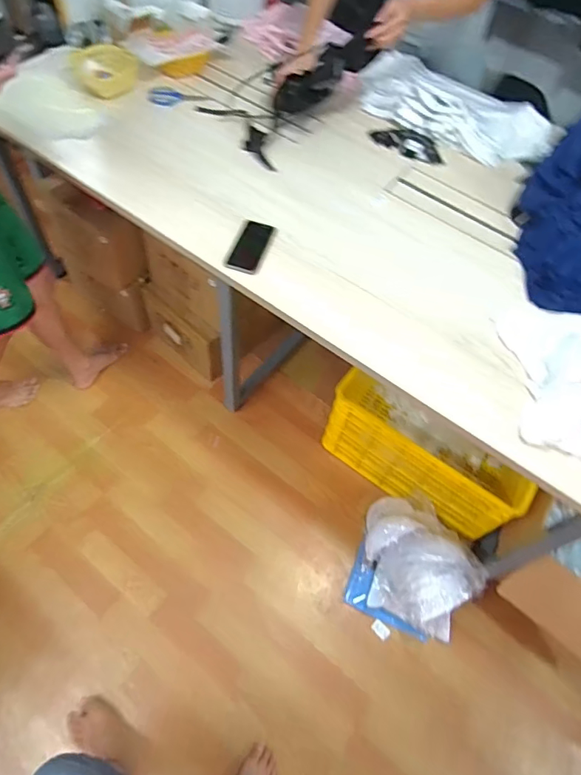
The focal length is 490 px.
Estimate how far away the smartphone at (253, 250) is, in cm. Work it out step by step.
Edges: (262, 223), (238, 271)
True size parallel to the image plane ~ 13.1 cm
Size in pixels = sqrt((262 - 238)**2 + (271 - 223)**2) = 54 px
Distance from the camera = focal length * true size / size in pixels = 490 * 13.1 / 54 = 118.9 cm
